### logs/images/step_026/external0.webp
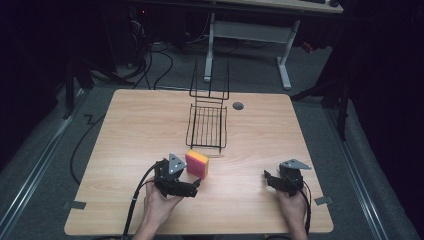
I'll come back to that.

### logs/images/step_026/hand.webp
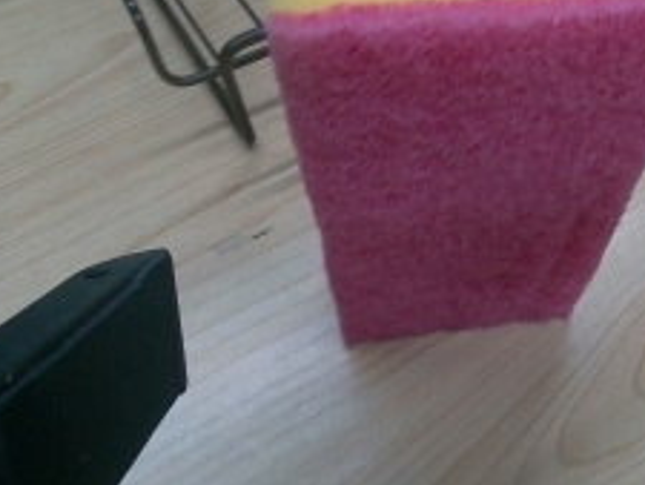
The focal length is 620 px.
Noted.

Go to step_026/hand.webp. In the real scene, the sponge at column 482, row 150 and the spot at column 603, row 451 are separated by 3.9 inches, point to point.
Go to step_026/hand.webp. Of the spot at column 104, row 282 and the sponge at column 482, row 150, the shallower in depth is the spot at column 104, row 282.
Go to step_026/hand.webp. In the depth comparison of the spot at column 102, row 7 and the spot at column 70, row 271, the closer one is the spot at column 70, row 271.
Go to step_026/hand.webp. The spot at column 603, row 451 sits 6.1 inches from the camera.
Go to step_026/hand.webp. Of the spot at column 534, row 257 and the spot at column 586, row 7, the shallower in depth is the spot at column 586, row 7.
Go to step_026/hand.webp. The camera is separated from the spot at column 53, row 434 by 2.7 inches.
